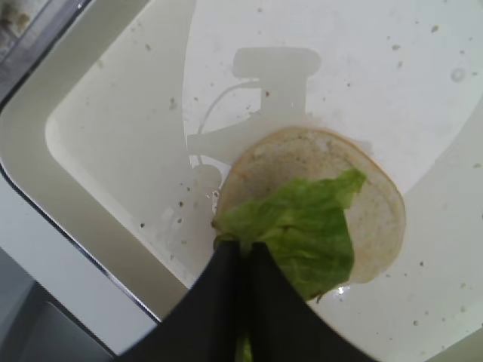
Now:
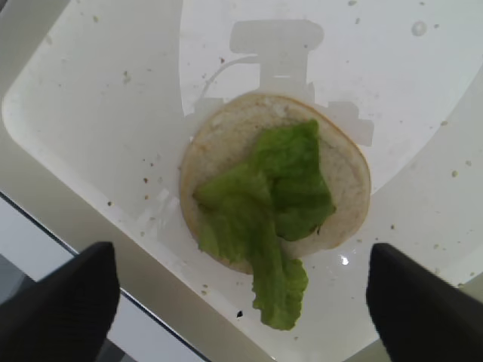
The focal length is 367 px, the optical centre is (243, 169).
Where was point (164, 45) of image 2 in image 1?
[212, 77]
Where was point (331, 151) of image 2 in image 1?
[370, 187]
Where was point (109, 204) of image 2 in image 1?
[141, 225]
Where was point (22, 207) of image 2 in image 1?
[60, 225]
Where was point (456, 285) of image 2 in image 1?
[481, 324]
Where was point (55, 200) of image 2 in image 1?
[90, 219]
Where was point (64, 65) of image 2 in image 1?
[113, 89]
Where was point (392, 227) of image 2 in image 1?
[421, 263]
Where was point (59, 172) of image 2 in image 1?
[95, 192]
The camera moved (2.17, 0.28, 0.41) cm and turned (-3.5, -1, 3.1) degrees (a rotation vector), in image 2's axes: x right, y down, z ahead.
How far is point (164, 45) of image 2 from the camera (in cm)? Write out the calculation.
Match in image 1: (212, 77)
Lens distortion: small
With the camera's turn undone = (212, 77) rotated by (3.5, 1, -3.1) degrees = (212, 55)
Disparity in x = 212 - 164 = 48 px
Pixels from centre = 212 - 243 = -31 px
Depth = (focal length * move right - pixels from centre * move ahead) / disparity = (367 * 2.17 - (-31) * 0.41) / 48 = (796.39 - (-12.71)) / 48 = 809.1 / 48 = 16.9 cm
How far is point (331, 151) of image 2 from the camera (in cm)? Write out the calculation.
Match in image 1: (370, 187)
Lens distortion: small
With the camera's turn undone = (370, 187) rotated by (3.5, 1, -3.1) degrees = (377, 158)
Disparity in x = 377 - 331 = 46 px
Pixels from centre = 377 - 243 = 134 px
Depth = (focal length * move right - pixels from centre * move ahead) / disparity = (367 * 2.17 - 134 * 0.41) / 46 = (796.39 - 54.94) / 46 = 741.45 / 46 = 16.1 cm
